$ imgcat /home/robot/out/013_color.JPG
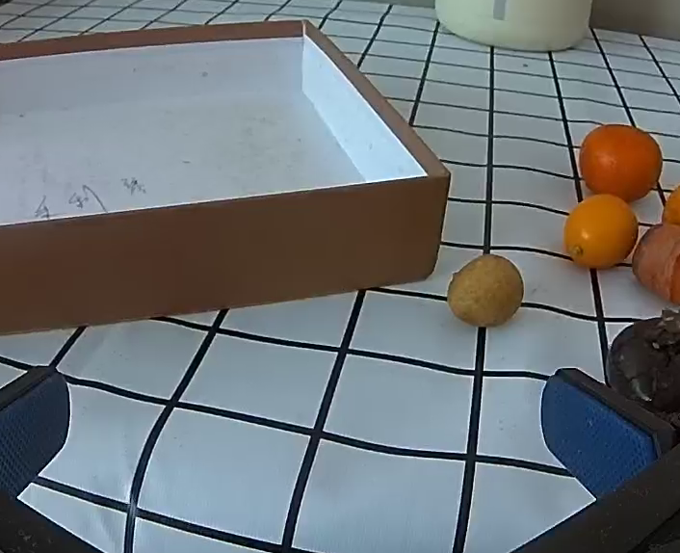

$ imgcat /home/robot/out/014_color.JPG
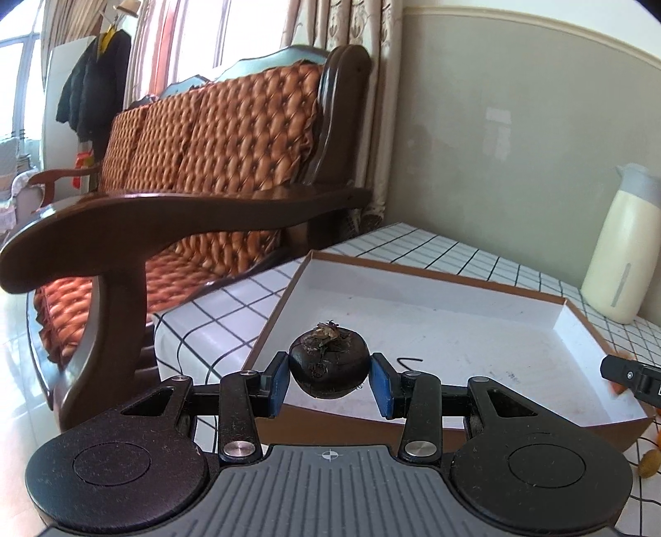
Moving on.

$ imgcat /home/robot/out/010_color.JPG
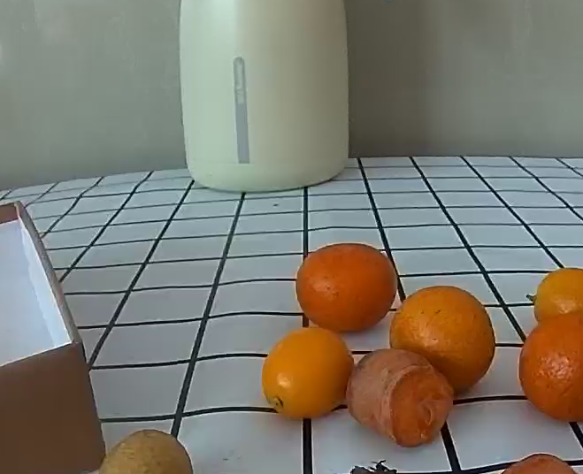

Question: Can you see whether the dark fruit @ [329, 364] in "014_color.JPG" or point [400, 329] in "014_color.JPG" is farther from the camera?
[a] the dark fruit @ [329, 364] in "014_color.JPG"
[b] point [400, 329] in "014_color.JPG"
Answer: b

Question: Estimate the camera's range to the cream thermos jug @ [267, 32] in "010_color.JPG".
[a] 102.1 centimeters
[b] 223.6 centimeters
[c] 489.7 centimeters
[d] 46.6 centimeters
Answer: d

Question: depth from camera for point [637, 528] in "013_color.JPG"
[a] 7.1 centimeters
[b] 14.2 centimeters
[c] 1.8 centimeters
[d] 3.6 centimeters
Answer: a

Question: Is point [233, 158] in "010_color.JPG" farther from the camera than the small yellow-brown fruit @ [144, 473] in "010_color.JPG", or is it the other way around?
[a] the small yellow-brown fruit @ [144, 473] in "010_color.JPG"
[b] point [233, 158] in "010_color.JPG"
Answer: b

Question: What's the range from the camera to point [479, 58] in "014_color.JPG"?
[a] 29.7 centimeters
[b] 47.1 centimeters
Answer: b

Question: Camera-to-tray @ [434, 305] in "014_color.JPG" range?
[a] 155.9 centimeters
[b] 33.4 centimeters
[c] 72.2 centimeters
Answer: b

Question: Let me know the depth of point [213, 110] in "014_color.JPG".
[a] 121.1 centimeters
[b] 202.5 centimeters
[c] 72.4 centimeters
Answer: c

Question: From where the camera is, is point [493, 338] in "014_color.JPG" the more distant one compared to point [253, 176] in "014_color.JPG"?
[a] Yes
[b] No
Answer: b

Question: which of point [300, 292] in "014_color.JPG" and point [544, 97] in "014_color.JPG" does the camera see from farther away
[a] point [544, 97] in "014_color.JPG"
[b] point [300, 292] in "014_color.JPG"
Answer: a

